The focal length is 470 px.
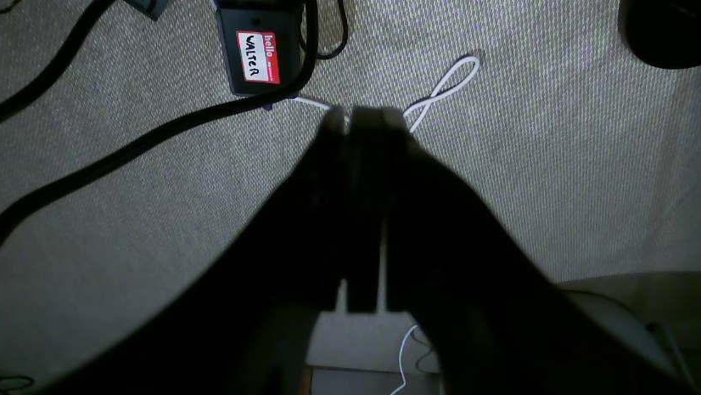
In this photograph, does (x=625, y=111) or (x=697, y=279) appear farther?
(x=697, y=279)

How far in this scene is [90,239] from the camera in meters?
1.03

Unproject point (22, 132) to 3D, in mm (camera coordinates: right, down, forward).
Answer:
(-566, -114, 826)

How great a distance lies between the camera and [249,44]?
644 millimetres

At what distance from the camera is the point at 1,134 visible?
82.9cm

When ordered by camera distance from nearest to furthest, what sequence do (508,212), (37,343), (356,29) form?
(356,29) < (508,212) < (37,343)

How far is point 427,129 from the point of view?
78.8 cm

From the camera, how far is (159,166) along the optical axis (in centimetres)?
87.6

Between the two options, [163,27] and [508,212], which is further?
[508,212]

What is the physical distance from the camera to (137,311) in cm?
122.9

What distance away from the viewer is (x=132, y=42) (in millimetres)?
700

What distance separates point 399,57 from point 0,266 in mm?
1025

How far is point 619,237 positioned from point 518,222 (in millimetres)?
233

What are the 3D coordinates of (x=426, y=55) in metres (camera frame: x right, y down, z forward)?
(0.114, -0.213, 0.687)

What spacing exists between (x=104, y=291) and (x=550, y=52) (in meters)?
1.11

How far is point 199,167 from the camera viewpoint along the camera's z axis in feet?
2.87

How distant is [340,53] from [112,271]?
0.78 metres

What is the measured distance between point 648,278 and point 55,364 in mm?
1659

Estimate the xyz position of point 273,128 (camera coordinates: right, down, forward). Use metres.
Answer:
(-0.131, -0.119, 0.807)

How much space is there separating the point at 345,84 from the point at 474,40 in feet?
0.67

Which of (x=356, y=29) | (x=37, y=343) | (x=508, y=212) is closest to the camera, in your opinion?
(x=356, y=29)

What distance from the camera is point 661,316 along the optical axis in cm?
121.5
